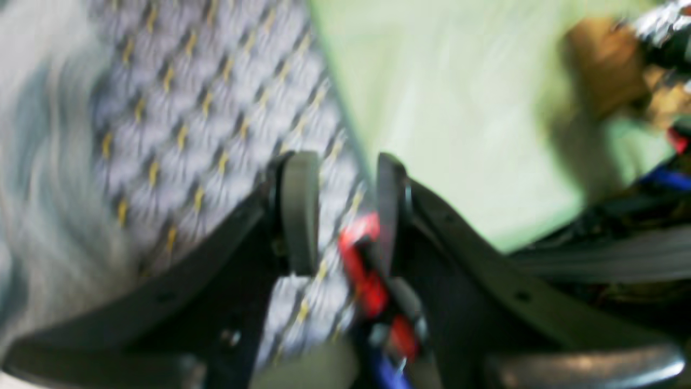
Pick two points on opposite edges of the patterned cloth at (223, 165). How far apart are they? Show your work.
Real size: about 15.5 cm
Edge pixels: (113, 205), (344, 122)
Apparent size = sqrt((344 - 113)^2 + (205 - 122)^2) = 245 px
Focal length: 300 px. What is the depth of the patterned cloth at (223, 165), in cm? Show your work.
Distance from the camera = focal length * real size / apparent size = 300 * 15.5 / 245 = 19.0 cm
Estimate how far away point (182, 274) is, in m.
0.06
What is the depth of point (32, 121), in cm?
16.4
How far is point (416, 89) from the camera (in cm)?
25.7
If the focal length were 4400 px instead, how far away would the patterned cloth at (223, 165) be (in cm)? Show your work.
Distance from the camera = focal length * real size / apparent size = 4400 * 15.5 / 245 = 278.4 cm
